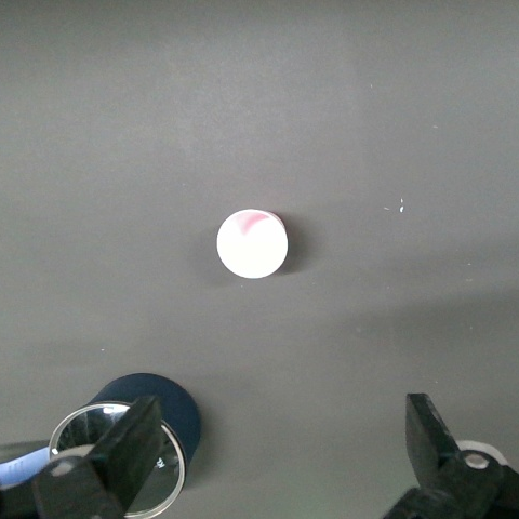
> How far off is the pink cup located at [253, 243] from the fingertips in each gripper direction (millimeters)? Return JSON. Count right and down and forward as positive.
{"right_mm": -59, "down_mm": -57, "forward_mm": 337}
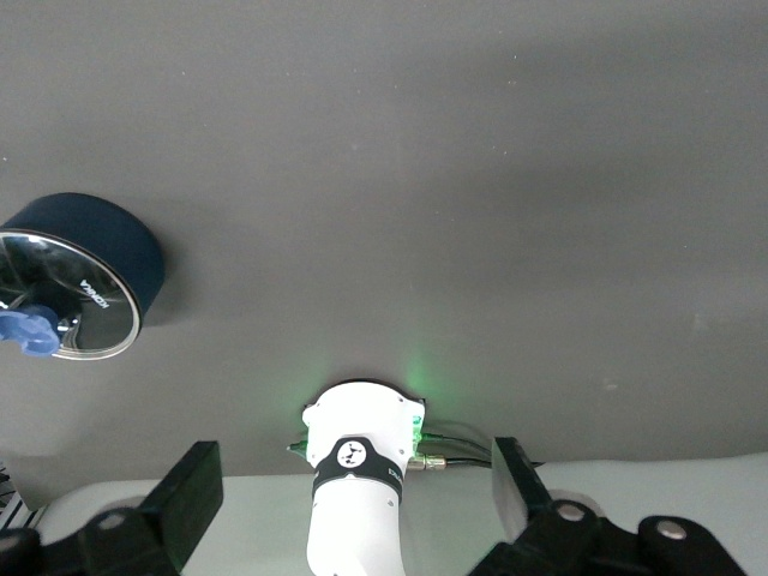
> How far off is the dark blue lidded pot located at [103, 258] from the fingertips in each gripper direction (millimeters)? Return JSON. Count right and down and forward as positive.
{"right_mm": -263, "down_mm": -71, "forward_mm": 286}
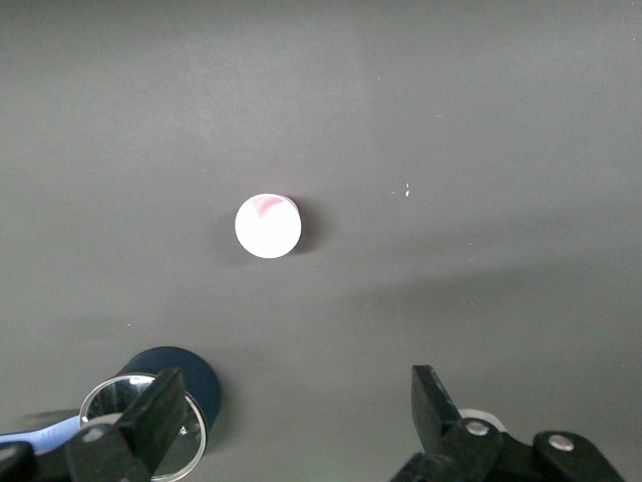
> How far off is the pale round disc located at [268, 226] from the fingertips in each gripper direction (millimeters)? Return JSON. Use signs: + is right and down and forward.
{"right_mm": -61, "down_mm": -57, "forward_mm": 334}
